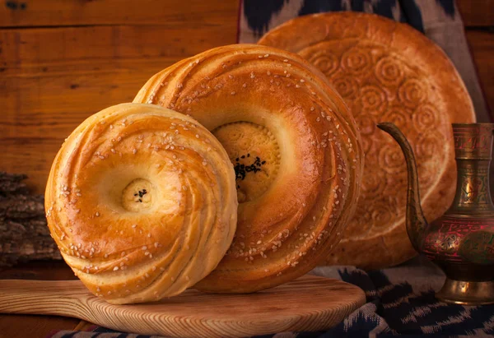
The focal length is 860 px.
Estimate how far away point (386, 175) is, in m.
1.008
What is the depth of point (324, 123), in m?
0.791
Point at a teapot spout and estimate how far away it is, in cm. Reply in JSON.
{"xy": [412, 190], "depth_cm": 86.1}
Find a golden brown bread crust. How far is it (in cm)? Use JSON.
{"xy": [387, 95], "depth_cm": 101.2}
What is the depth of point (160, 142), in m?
0.759
